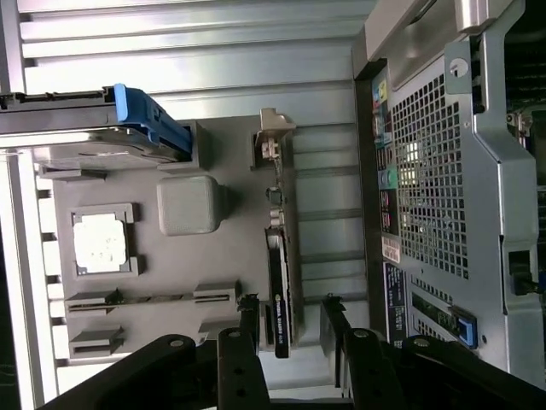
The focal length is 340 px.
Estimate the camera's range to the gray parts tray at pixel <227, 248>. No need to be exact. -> about 305 millimetres
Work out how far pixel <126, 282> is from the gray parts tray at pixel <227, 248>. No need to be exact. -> about 97 millimetres
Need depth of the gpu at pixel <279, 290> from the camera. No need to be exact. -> about 233 millimetres
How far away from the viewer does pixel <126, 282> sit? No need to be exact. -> about 304 millimetres
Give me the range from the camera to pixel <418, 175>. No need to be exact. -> about 222 millimetres
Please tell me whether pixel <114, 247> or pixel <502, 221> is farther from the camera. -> pixel <114, 247>
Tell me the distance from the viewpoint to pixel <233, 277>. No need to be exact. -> about 306 millimetres
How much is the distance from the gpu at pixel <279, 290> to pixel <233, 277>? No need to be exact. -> about 84 millimetres
